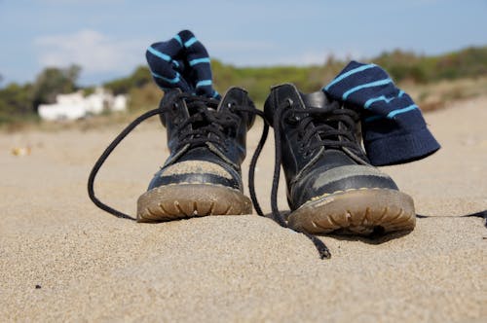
The black boot seen at 332,169 is how far from the camera?

Estimated at 74.4 centimetres.

longest dimension the pair of boots

28.5 centimetres or so.

Which is farther out, the striped sock seen at 182,65 or the boot sole seen at 356,213?

Looks like the striped sock.

